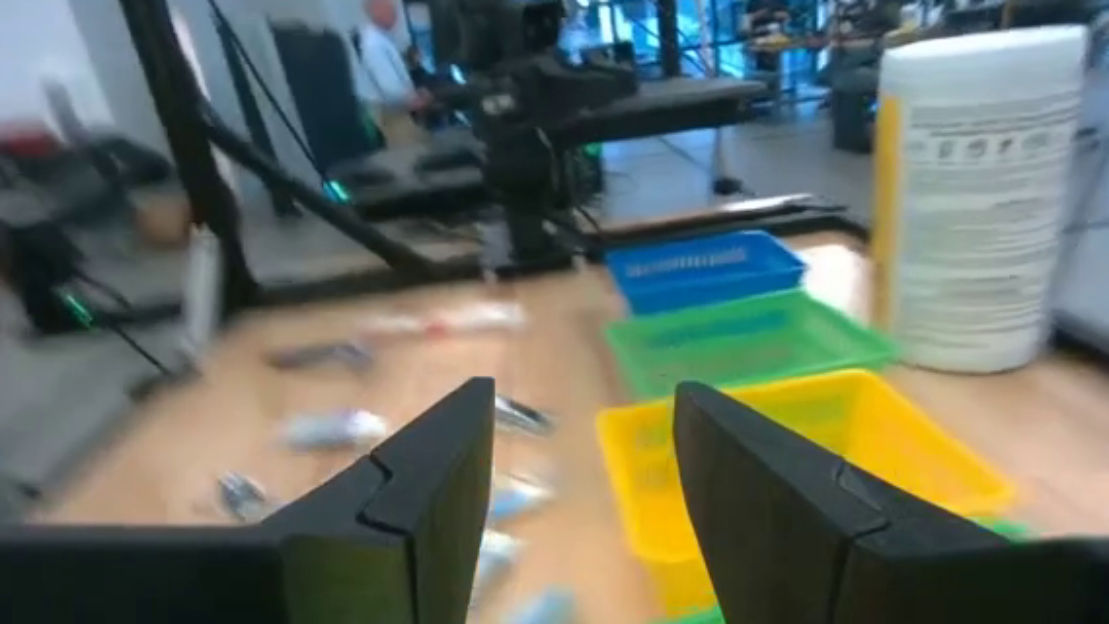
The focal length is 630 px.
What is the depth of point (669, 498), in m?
0.346
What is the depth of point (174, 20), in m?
0.672
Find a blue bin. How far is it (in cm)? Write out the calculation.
Position in the image: (694, 264)
Edge pixels: (618, 285), (795, 255)
Apparent size = √((795 - 618)² + (285 - 255)²) = 180 px
Real size ≈ 15.7 cm
Depth = focal length · real size / apparent size = 630 · 15.7 / 180 = 55.0 cm
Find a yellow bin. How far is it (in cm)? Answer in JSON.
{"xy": [842, 408], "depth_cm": 34.2}
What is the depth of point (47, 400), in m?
0.603
